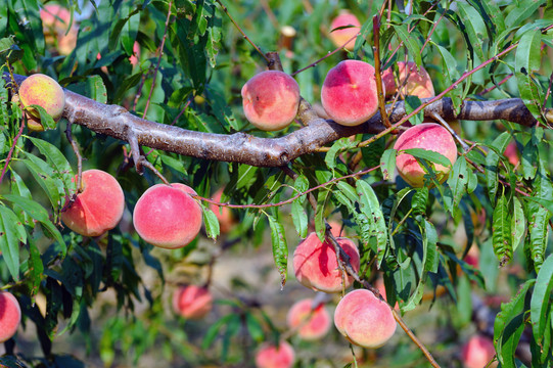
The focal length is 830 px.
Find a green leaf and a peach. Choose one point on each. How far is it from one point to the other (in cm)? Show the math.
Green leaf: at (527, 71), depth ≈ 86.8 cm
Peach: at (168, 216), depth ≈ 91.0 cm
Difference in the image plane ≈ 40.9 cm
Depth difference = 91.0 − 86.8 = 4.2 cm
Straight-line distance = √(difference in the image plane² + depth difference²) = √(40.9² + 4.2²) = 41.1 cm
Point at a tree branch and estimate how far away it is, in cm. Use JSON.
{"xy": [265, 146], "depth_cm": 95.7}
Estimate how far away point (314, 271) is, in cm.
99.7
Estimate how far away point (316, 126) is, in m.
1.006
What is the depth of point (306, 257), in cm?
101.1
